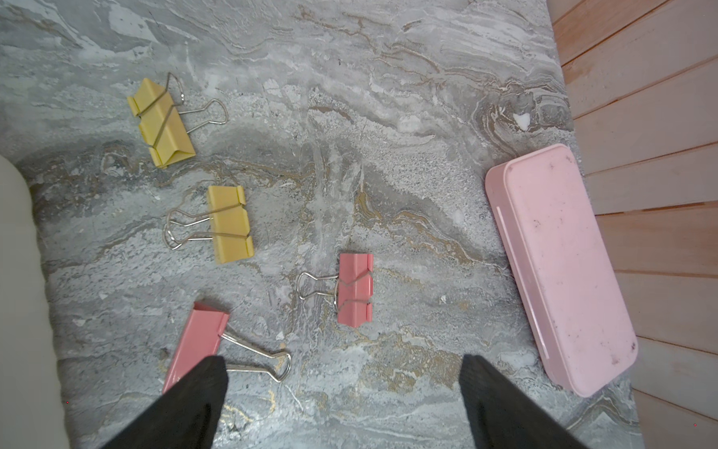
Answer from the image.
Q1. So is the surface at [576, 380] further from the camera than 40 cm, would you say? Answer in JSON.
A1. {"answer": false}

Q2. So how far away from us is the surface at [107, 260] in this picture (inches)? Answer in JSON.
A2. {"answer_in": 6.9}

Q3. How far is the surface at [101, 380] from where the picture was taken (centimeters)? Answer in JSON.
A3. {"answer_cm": 17.1}

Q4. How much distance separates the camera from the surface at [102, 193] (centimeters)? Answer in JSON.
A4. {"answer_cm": 17.8}

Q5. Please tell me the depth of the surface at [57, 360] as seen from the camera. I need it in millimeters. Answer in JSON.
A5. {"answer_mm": 165}

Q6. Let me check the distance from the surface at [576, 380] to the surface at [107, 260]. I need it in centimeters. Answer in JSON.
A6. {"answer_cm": 38.4}

